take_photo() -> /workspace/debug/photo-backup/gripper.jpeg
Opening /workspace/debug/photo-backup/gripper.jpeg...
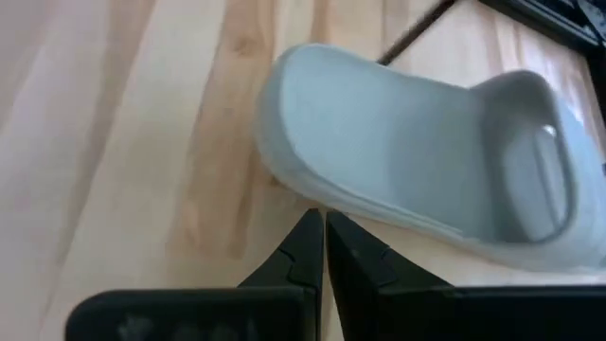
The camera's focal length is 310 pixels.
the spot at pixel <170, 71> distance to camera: 20.2 cm.
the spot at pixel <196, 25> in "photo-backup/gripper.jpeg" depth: 22.0 cm.
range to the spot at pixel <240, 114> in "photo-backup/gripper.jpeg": 21.2 cm.
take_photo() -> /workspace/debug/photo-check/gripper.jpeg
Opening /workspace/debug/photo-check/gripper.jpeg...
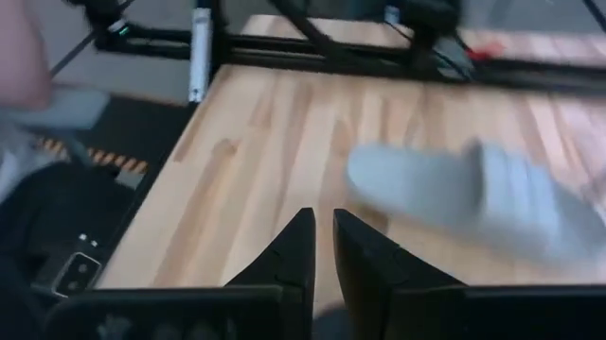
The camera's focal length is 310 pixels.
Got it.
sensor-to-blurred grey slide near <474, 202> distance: 30.1 cm.
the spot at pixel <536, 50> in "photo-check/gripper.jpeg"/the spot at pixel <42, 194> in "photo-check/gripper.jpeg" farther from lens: The spot at pixel <536, 50> in "photo-check/gripper.jpeg".
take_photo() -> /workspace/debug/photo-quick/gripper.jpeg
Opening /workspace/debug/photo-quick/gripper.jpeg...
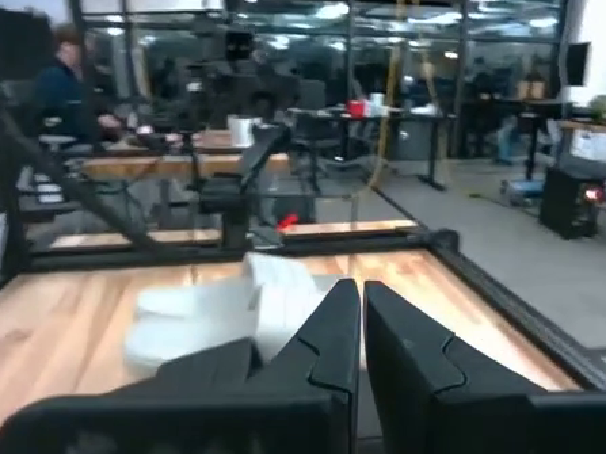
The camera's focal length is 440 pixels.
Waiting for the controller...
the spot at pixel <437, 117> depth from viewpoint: 510.3 cm.
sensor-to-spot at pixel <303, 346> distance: 7.1 cm.
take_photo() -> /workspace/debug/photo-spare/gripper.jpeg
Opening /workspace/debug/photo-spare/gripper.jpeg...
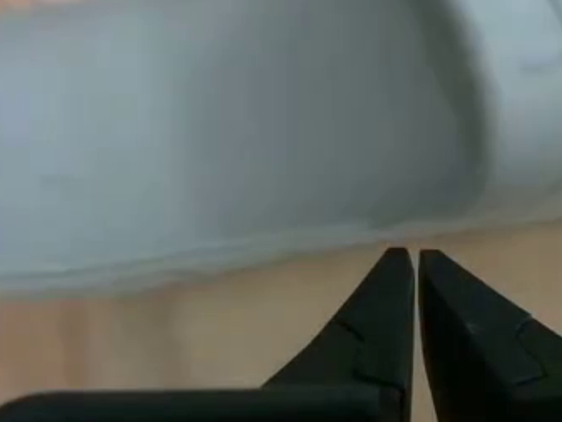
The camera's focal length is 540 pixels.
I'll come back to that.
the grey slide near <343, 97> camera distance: 14.7 cm.
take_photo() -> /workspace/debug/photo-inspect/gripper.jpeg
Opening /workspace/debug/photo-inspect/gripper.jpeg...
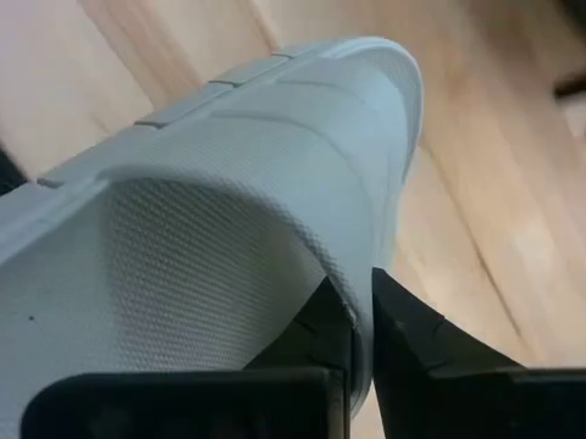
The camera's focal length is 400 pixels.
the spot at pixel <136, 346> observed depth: 12.1 cm.
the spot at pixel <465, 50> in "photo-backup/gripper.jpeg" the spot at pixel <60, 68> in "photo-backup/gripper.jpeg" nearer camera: The spot at pixel <60, 68> in "photo-backup/gripper.jpeg".
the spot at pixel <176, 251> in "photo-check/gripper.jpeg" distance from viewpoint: 37.3 cm.
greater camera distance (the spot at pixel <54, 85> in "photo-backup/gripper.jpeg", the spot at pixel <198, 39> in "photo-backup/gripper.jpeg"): The spot at pixel <198, 39> in "photo-backup/gripper.jpeg".
